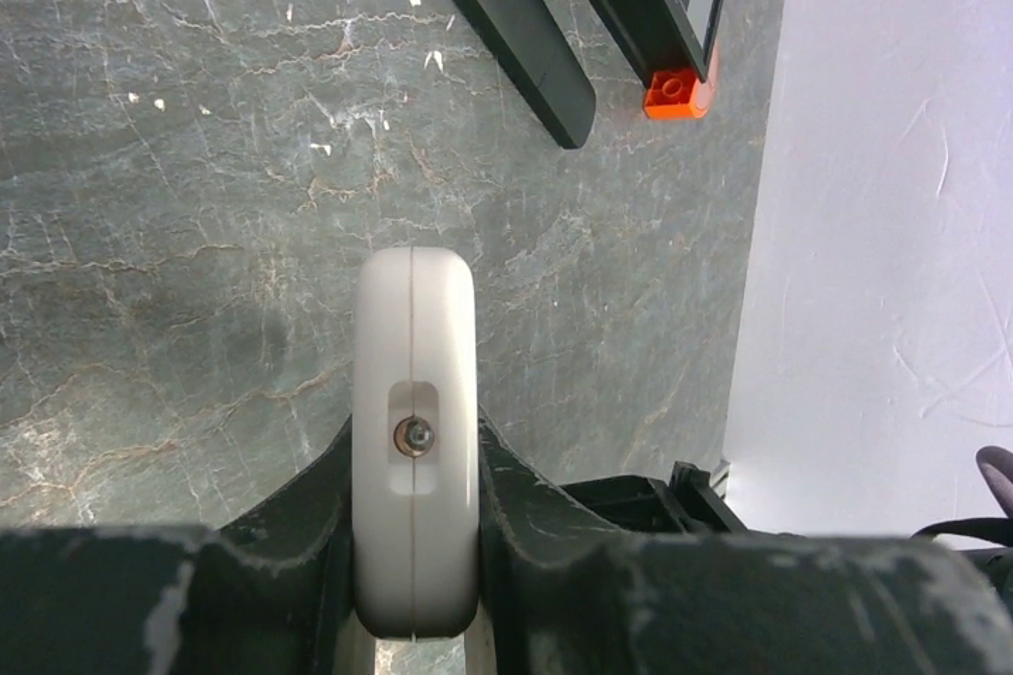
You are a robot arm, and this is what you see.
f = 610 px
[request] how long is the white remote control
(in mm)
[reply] 54 mm
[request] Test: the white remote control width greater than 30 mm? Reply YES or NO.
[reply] NO
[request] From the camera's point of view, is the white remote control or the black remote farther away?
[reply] the black remote
